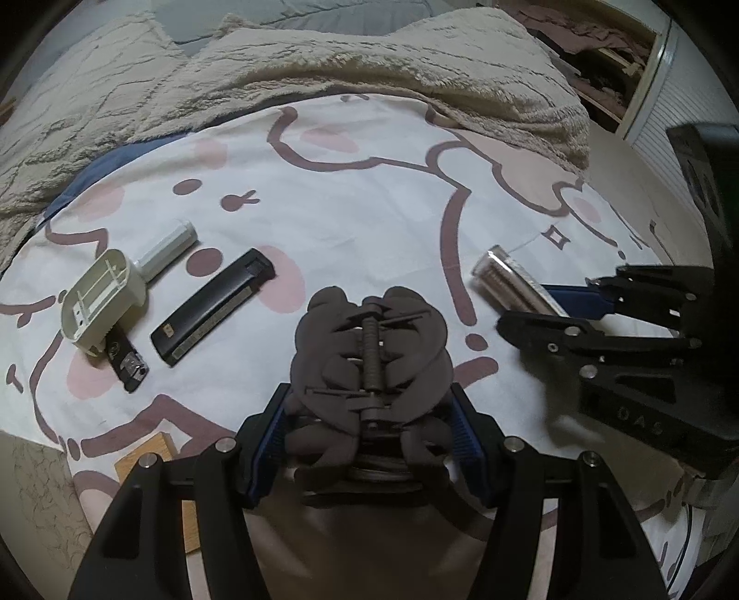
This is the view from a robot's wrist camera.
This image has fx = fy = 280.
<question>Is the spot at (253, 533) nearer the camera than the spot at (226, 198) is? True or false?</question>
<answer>True.</answer>
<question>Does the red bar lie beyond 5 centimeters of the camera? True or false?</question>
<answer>I can't answer that: there isn't a red bar in the photo.</answer>
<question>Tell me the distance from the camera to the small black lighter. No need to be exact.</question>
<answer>11 centimeters.</answer>
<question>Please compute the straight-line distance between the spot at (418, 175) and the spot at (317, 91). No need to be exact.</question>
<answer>16 centimeters.</answer>
